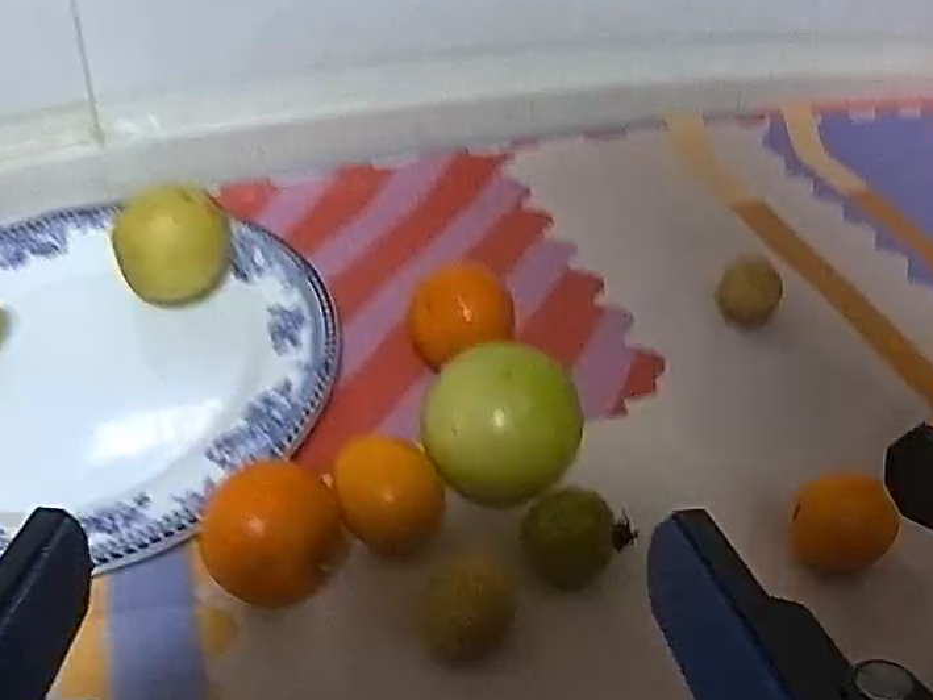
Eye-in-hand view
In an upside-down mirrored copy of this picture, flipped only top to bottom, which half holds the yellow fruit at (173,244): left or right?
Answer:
left
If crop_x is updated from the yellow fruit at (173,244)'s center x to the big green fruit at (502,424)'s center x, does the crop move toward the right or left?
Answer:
right
